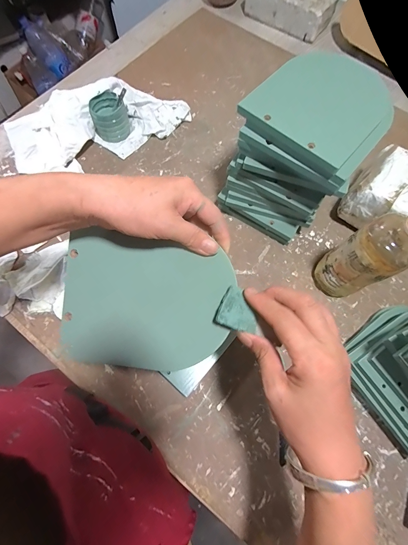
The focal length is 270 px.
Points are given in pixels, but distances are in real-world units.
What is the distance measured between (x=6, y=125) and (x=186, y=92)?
39.5cm

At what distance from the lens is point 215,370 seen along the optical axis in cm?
41.5

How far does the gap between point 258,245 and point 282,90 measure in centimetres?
23.4

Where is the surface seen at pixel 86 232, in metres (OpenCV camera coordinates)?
(-0.117, -0.040, 0.272)

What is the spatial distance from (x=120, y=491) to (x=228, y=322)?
0.151 m

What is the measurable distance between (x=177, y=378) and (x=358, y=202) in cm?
39.1

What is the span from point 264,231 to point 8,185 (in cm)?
38.6

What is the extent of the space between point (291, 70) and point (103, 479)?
18.99 inches

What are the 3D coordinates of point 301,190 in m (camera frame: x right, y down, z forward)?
(0.143, -0.120, 0.400)

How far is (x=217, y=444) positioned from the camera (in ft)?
1.254

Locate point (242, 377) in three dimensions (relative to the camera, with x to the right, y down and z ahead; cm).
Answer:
(5.8, 15.7, 41.0)

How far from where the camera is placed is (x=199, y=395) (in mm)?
404

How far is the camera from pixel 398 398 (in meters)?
0.351

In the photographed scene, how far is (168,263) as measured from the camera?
262 mm

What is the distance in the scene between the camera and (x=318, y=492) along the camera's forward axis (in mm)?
195

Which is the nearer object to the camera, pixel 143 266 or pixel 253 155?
pixel 143 266

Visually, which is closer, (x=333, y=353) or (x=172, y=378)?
(x=333, y=353)

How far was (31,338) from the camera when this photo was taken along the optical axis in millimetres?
431

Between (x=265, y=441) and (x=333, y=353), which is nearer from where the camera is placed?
(x=333, y=353)

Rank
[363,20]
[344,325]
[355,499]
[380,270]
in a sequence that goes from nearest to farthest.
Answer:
[355,499]
[380,270]
[344,325]
[363,20]

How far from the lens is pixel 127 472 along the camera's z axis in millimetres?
223

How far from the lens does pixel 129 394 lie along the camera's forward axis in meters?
0.400

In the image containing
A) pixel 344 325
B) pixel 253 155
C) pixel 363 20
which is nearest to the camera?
pixel 253 155
